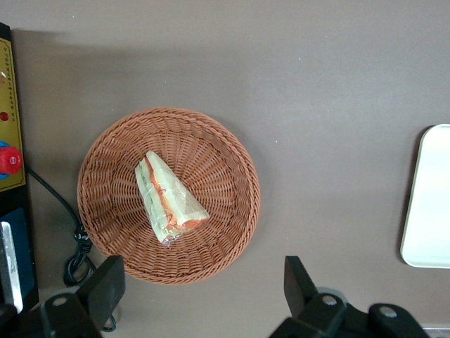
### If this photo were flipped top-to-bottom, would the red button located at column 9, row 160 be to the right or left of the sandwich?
Left.

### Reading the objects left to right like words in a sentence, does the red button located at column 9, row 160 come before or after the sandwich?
Before.

